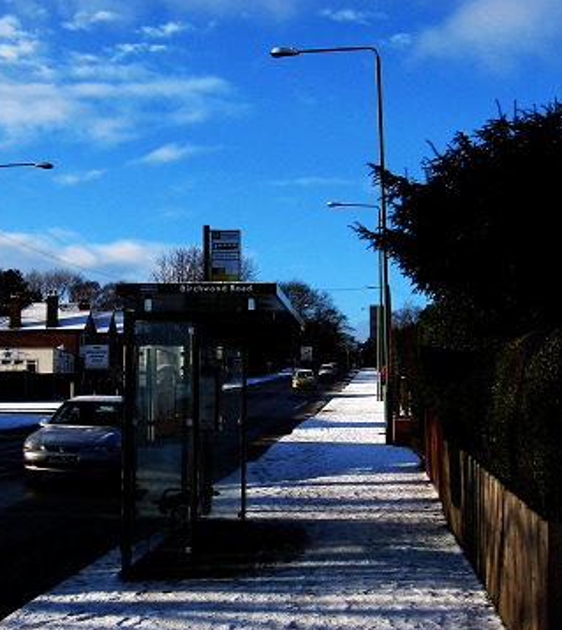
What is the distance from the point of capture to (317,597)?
751 centimetres

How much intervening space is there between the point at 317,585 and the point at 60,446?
797cm

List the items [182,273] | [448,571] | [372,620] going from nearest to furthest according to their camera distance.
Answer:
[372,620]
[448,571]
[182,273]

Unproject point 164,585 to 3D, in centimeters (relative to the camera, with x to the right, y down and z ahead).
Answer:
(-92, 214, 803)

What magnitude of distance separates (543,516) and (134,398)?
148 inches

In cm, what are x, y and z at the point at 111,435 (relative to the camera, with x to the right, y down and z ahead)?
(-256, 182, 1520)

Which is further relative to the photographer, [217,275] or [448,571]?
[217,275]

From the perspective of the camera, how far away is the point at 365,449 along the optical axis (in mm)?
21408

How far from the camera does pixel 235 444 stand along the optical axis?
24.4 meters

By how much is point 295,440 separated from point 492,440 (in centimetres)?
1677

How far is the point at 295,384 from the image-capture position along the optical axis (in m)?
67.4

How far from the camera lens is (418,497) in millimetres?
13727

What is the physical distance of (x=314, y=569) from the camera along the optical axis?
8612 mm

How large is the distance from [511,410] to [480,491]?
1.70m

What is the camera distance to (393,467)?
17.8 m

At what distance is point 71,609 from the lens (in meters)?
7.19

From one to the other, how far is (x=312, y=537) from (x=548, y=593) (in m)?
5.10

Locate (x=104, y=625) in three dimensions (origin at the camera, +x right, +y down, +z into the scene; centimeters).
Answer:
(-117, 205, 669)

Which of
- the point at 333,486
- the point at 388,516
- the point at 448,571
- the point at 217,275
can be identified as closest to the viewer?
the point at 448,571

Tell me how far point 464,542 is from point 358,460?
970cm

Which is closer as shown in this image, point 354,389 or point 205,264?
point 205,264

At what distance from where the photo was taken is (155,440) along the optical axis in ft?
29.6

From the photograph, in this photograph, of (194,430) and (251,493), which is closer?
(194,430)
